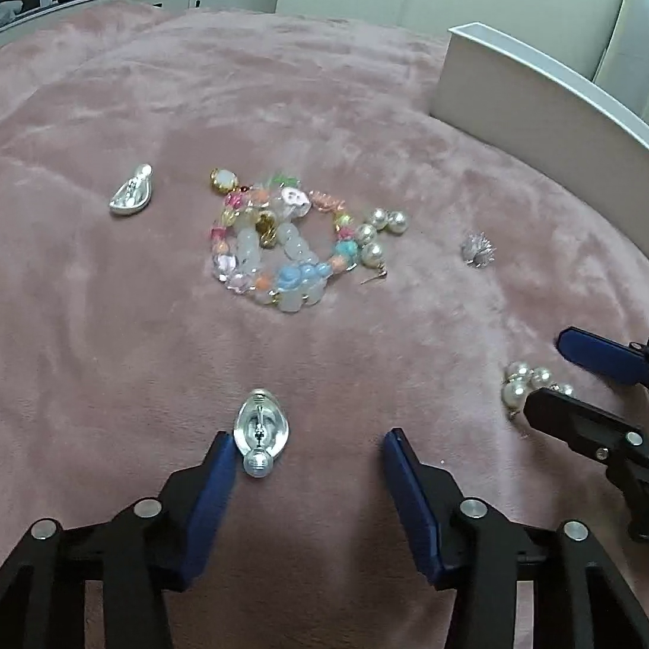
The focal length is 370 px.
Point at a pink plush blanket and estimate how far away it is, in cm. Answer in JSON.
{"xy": [64, 295], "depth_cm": 12.5}
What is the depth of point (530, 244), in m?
0.194
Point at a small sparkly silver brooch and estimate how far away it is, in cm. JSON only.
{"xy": [477, 250], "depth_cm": 18.4}
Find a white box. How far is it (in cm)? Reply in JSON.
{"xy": [556, 117], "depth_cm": 20.3}
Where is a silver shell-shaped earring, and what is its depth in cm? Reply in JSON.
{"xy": [258, 426], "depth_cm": 11.4}
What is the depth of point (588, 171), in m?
0.221
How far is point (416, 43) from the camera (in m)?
0.388
